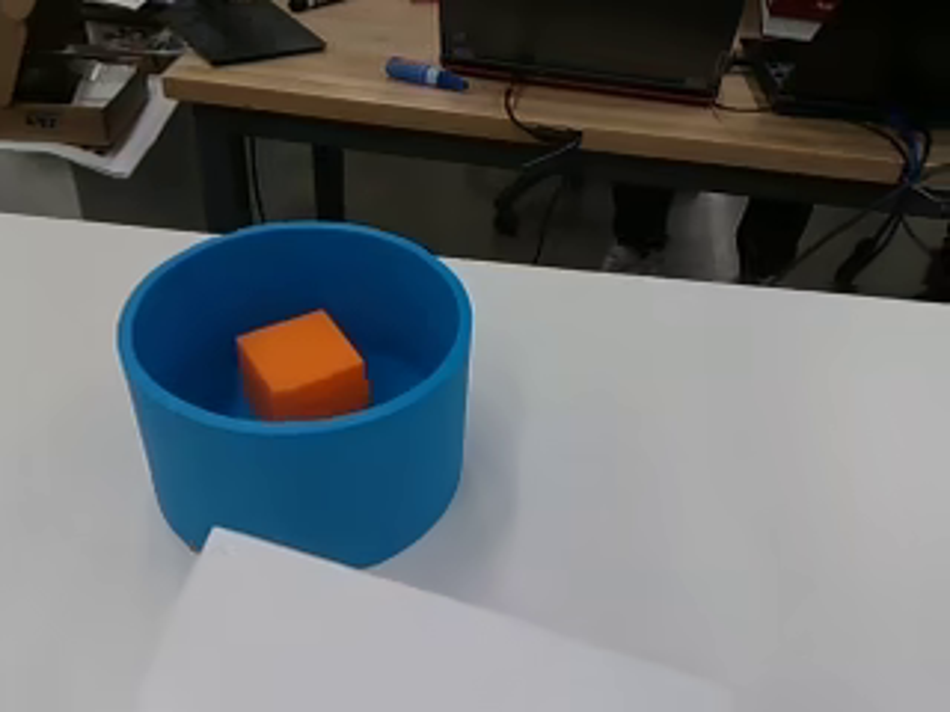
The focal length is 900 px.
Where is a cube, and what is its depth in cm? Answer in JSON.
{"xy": [304, 363], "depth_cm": 46.1}
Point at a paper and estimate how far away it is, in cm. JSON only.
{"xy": [372, 648], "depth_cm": 25.5}
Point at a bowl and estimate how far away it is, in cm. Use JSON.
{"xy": [319, 470], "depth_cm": 39.3}
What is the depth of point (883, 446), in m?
0.54
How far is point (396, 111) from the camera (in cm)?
113.2
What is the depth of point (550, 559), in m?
0.46
